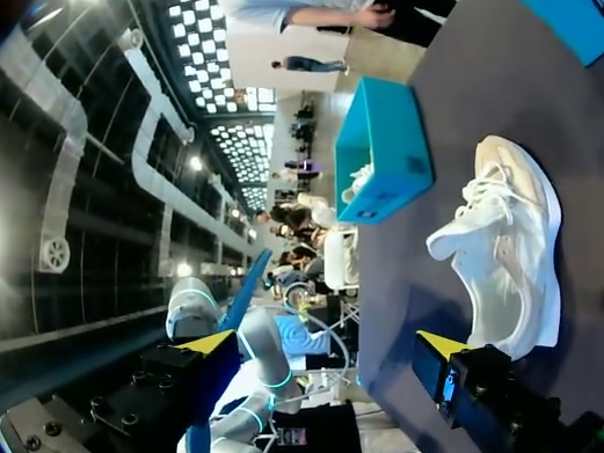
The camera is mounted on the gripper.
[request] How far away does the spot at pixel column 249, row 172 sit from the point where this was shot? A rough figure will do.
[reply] Approx. 8.02m
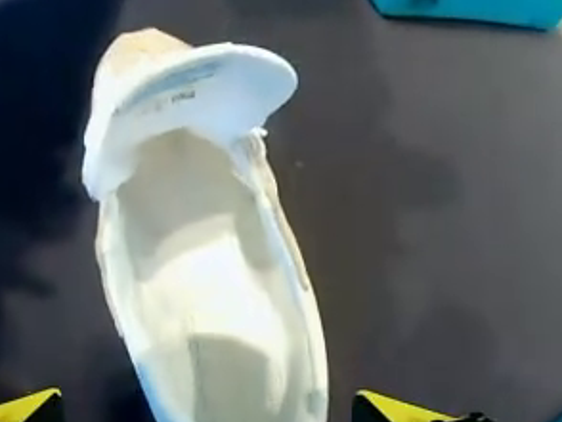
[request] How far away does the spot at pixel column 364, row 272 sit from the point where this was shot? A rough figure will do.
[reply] Approx. 0.27m
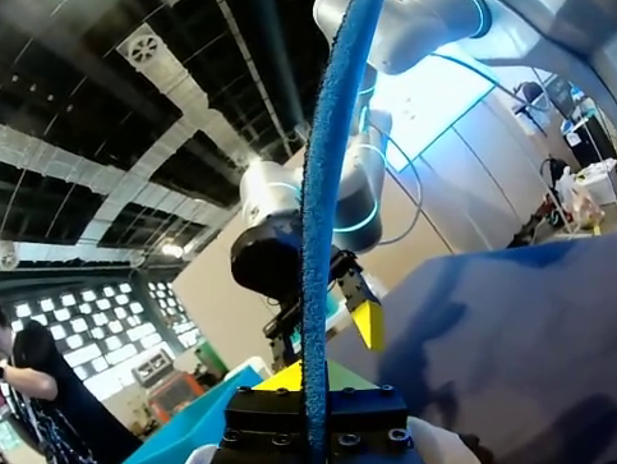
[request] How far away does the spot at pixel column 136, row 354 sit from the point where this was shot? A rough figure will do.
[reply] Approx. 6.10m
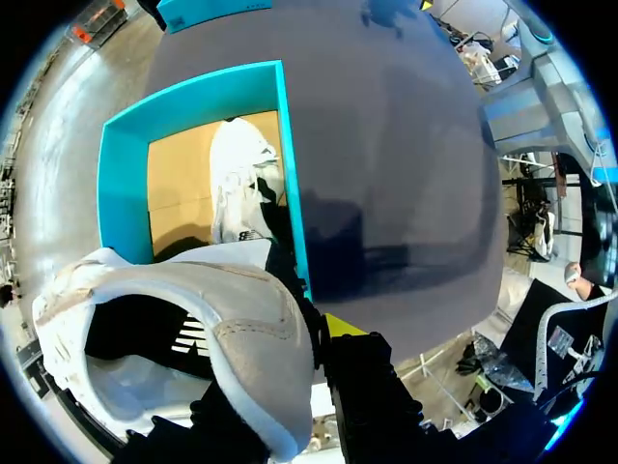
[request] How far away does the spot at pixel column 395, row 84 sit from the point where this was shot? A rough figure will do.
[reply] Approx. 0.34m
